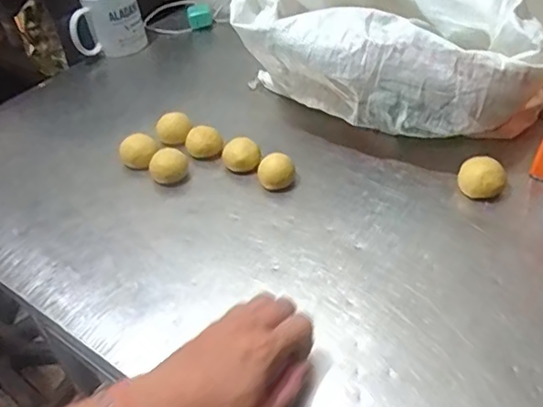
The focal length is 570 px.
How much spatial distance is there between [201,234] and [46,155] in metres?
0.260

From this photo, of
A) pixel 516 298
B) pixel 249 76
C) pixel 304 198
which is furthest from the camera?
pixel 249 76

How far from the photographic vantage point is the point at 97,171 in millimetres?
707

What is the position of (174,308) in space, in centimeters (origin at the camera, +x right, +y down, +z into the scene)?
(-9.0, 9.8, 53.8)

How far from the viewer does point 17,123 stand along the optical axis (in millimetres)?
773

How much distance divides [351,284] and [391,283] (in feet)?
0.128

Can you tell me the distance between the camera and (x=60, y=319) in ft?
1.790

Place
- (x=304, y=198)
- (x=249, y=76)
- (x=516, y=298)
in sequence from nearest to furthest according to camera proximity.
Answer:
(x=516, y=298), (x=304, y=198), (x=249, y=76)

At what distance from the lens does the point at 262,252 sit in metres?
0.579

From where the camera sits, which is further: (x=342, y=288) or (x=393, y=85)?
(x=393, y=85)

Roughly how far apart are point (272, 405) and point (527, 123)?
19.73 inches

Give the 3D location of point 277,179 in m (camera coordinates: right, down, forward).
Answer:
(0.008, -0.027, 0.654)

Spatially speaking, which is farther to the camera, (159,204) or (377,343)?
(159,204)

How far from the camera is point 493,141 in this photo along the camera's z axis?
71.4 centimetres

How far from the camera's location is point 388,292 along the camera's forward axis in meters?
0.534

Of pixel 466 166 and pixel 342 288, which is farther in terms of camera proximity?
pixel 466 166

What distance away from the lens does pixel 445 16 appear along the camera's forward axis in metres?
0.638

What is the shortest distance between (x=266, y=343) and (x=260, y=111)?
413 mm

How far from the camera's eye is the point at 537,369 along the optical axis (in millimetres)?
468

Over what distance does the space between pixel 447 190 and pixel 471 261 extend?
0.110 metres

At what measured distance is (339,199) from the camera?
0.639 meters

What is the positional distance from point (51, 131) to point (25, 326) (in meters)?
0.811

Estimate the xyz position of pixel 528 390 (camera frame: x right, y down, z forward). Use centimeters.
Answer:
(21.0, 15.3, 45.5)
